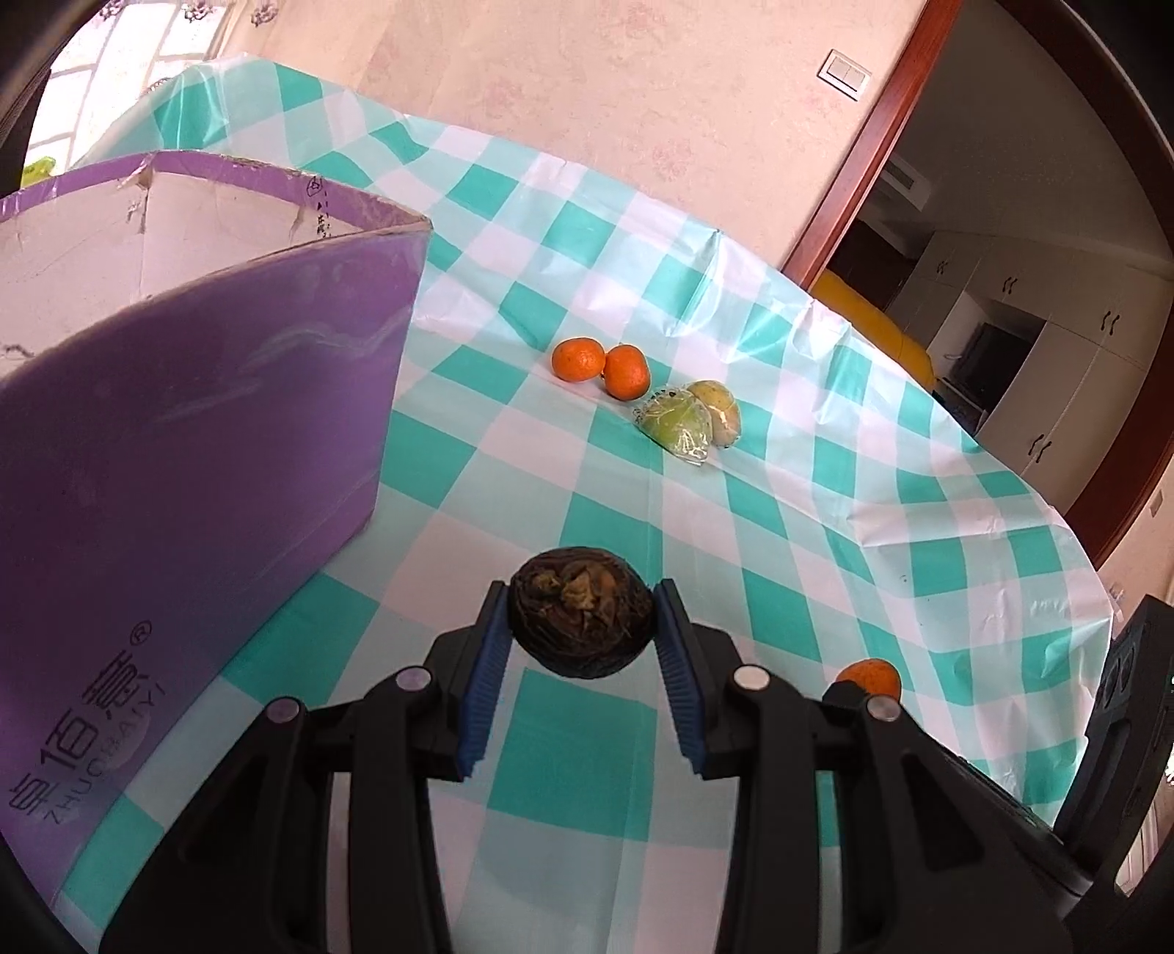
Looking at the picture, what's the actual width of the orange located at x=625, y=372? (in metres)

Something like 0.036 metres.

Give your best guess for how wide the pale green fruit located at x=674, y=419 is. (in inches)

roughly 2.3 inches

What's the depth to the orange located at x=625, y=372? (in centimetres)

That's 35.2 centimetres.

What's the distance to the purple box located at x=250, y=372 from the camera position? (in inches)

It's 2.6 inches away.

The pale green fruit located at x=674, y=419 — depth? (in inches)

Depth: 12.9 inches.

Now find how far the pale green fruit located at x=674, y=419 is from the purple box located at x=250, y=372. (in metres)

Straight line: 0.292 metres.

